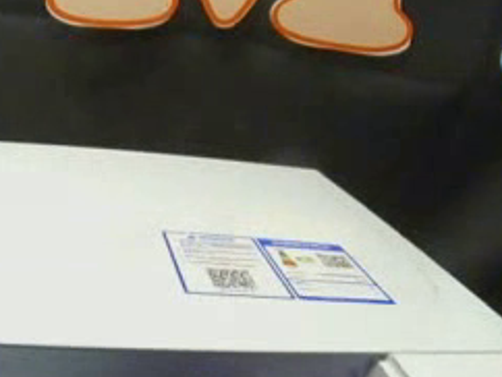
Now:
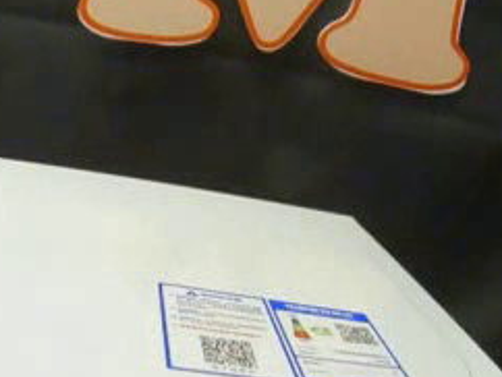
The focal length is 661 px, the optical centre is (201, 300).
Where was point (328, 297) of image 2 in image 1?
[307, 233]
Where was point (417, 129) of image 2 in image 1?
[368, 89]
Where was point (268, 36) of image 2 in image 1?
[224, 13]
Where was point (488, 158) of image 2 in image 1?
[437, 111]
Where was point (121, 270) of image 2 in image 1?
[120, 222]
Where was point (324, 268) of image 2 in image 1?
[298, 211]
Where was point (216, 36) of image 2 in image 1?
[176, 17]
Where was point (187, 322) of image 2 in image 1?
[193, 258]
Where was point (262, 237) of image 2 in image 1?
[239, 189]
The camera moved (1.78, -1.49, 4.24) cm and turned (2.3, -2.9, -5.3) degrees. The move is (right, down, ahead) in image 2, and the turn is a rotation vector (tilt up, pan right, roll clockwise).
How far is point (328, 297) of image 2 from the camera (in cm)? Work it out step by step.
Same point in image 1: (307, 233)
Lens distortion: too large to triangulate
Estimated depth: about 25.7 cm
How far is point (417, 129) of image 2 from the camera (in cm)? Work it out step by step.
Same point in image 1: (368, 89)
Lens distortion: too large to triangulate
Estimated depth: about 54.5 cm
